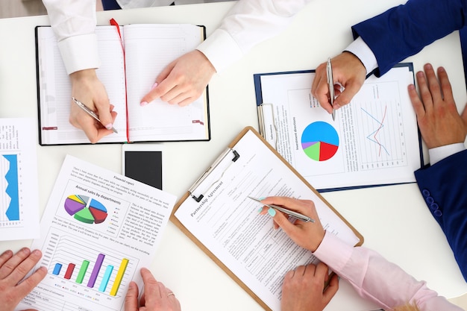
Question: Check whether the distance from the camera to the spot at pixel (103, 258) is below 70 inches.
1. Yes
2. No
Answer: 1

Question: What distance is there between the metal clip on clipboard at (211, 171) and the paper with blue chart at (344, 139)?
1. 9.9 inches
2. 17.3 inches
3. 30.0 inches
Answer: 1

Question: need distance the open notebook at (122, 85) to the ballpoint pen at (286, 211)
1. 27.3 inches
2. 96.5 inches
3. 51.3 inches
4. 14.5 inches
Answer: 4

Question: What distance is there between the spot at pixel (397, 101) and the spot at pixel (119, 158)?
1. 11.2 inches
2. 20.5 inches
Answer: 2

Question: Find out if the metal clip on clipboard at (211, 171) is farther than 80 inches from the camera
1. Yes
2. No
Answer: 2

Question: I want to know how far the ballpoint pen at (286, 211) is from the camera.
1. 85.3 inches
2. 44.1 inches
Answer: 2

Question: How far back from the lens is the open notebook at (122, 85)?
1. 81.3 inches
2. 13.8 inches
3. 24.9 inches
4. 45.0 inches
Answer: 4

